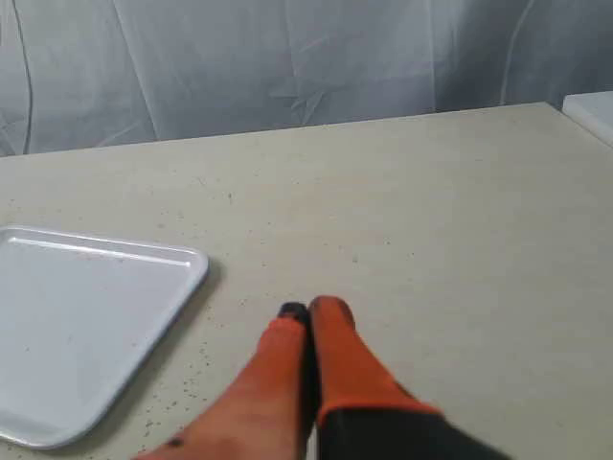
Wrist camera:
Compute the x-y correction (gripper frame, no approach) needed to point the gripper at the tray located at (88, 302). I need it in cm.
18 centimetres to the left, then 14 centimetres down
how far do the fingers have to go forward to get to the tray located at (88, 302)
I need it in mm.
249 millimetres
